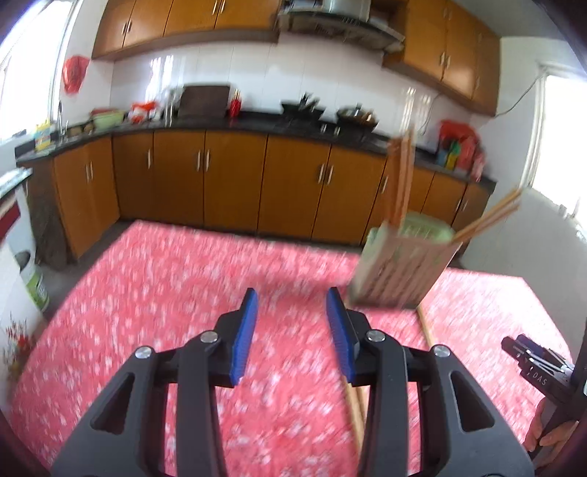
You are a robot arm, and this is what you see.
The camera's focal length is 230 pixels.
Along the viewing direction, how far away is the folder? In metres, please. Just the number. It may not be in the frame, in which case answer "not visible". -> not visible
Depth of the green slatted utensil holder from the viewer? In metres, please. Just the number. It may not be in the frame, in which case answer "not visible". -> 0.278
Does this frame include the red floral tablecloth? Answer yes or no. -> Yes.
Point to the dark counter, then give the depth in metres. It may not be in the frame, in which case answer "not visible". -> x=256, y=124, 1.263 meters
